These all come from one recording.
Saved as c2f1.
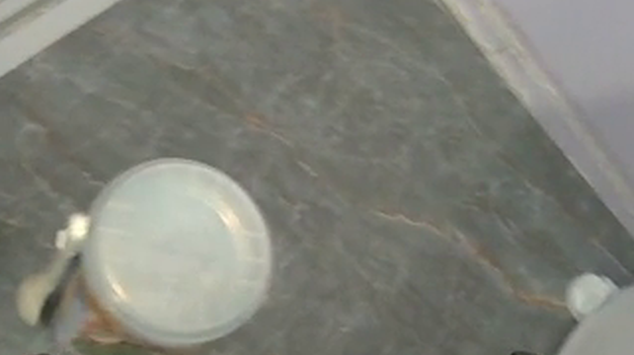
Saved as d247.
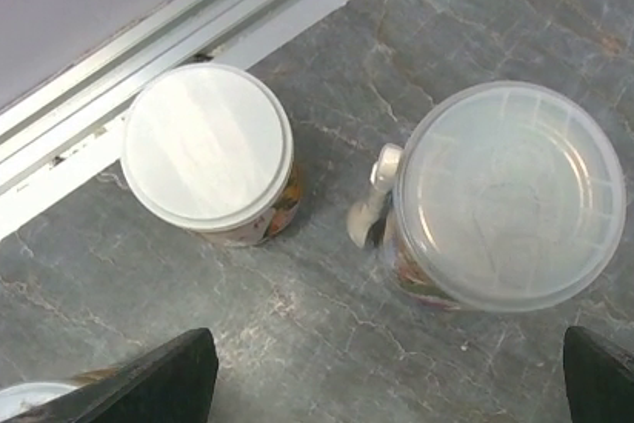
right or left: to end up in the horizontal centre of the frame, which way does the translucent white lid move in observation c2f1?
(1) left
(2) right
2
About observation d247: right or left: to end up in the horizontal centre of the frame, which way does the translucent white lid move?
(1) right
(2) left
2
